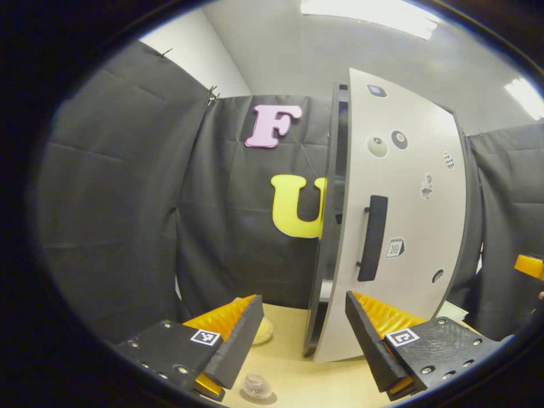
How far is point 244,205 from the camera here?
892mm

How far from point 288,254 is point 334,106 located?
700 mm

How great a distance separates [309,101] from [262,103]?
306 millimetres

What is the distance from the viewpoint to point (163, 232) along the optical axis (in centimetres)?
81.0

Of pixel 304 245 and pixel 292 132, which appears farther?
pixel 292 132

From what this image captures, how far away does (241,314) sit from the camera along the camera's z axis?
10.3 centimetres

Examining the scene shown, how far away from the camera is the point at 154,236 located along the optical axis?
75.8 cm

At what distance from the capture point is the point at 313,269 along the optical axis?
77.0cm

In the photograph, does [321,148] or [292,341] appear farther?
[321,148]

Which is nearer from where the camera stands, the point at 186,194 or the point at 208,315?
the point at 208,315

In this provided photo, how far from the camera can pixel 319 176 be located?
2.824ft

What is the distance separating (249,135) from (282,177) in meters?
0.365

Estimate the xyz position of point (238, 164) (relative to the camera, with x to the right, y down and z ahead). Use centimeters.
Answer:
(-18.7, -23.8, 94.6)

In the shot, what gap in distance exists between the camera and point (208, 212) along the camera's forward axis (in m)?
0.909

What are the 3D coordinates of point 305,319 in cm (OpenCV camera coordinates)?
(12.9, 62.2, 68.8)

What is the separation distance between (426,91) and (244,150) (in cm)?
251.1

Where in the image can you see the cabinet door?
[402,226]

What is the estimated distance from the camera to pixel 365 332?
0.067 meters
